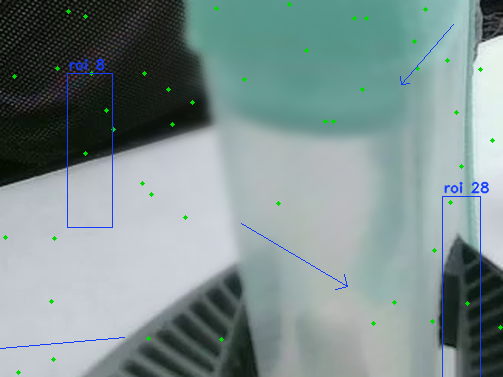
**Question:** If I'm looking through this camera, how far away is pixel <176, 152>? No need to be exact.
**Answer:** About 0.48 metres.

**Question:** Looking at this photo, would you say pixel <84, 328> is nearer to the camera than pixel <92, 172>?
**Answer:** Yes.

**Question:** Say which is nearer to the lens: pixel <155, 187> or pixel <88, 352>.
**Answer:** Pixel <88, 352>.

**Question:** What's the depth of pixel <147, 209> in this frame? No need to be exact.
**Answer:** About 0.43 metres.

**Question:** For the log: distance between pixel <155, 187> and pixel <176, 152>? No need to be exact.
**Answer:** About 0.04 metres.

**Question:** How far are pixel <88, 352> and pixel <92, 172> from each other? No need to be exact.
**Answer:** About 0.17 metres.

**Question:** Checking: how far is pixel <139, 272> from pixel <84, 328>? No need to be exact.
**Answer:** About 0.04 metres.

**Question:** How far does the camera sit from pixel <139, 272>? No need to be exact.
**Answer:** About 0.38 metres.

